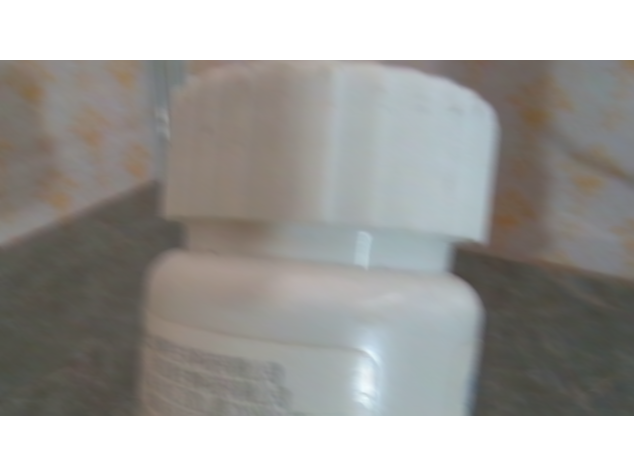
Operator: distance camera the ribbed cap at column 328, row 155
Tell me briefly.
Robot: Somewhere near 0.050 meters.
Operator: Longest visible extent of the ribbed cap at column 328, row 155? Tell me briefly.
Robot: close to 0.043 meters
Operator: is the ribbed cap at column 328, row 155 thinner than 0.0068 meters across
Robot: No.
